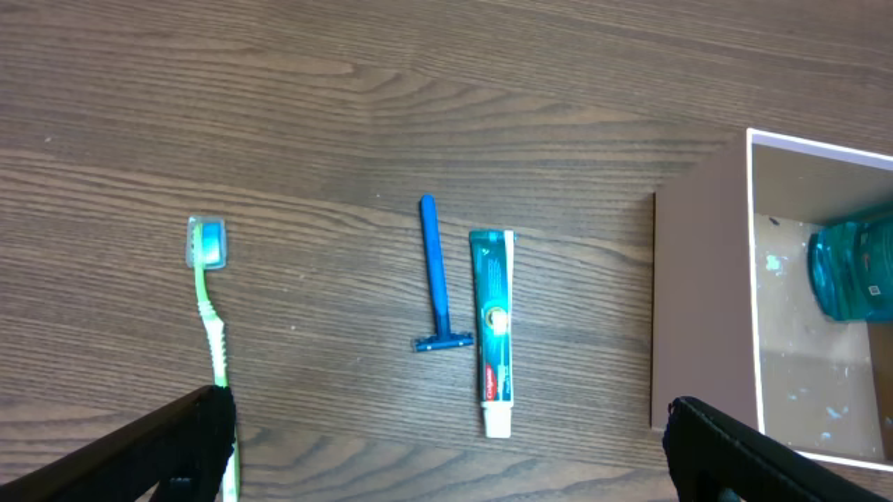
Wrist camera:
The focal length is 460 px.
[INFO] the toothpaste tube seen at column 491, row 328 left or right of hand: right
[INFO] sideways move to the blue razor seen at column 434, row 272: 0.009 m to the left
[INFO] required lateral move for the green toothbrush seen at column 214, row 321: left
[INFO] forward TCP travel left to the blue razor seen at column 434, row 272: 0.210 m
[INFO] forward distance from the jaw tips along the tool axis to the green toothbrush seen at column 214, row 321: 0.176 m
[INFO] tool tip to the toothpaste tube seen at column 491, row 328 along axis: 0.184 m
